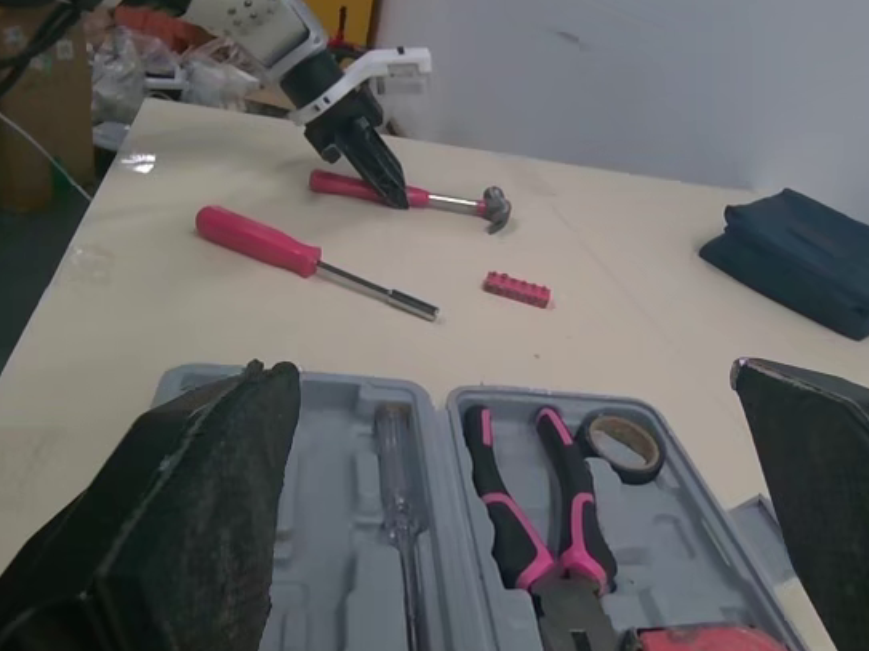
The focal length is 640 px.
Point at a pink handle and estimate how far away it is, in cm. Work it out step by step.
Pixel: (223, 226)
Opposite edges: (197, 217), (316, 264)
Apparent span = √((316 - 197)² + (264 - 217)²) = 128 px
Real span ≈ 8.6 cm
Depth = focal length · real span / apparent span = 640 · 8.6 / 128 = 43.0 cm
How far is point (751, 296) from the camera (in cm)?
57.4
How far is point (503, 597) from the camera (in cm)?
22.3
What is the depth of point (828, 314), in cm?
55.0
